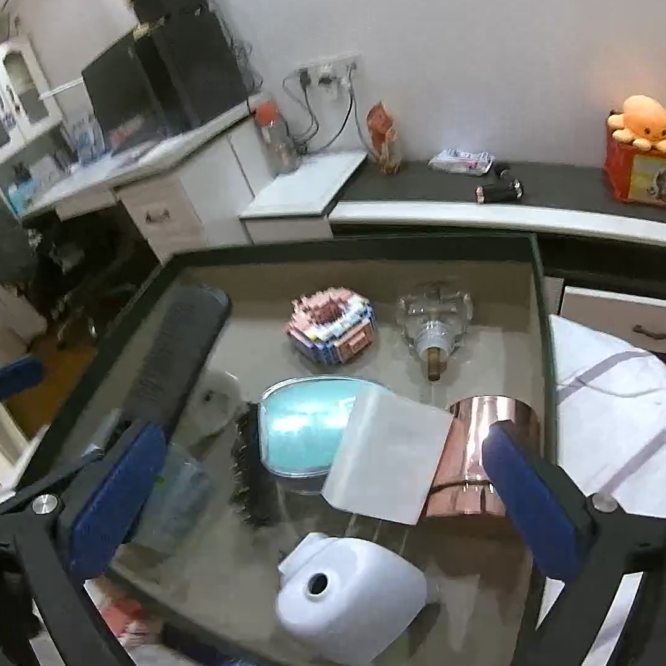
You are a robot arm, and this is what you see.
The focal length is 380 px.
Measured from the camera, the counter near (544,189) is 859 mm away.
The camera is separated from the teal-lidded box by 175 mm.
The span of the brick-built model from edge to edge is 56 mm.
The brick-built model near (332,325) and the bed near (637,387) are 195 mm apart.
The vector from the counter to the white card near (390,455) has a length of 1000 mm.
